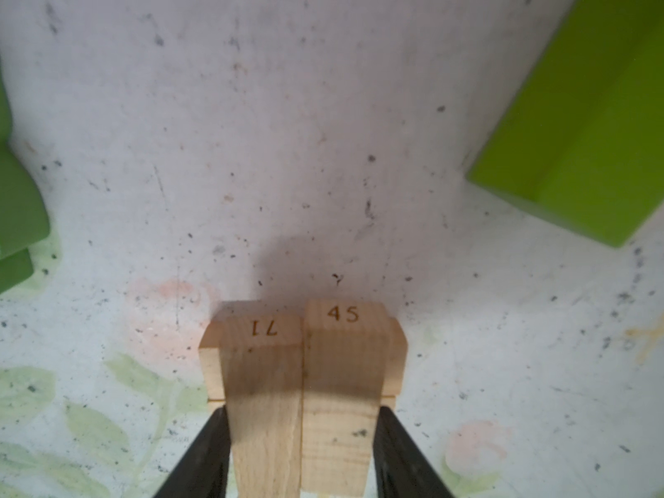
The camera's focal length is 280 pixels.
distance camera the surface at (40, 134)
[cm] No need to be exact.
Approx. 8 cm

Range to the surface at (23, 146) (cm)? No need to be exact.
Approx. 8 cm

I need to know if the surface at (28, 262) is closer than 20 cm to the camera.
Yes

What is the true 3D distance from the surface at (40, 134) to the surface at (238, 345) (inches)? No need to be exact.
Approx. 3 in

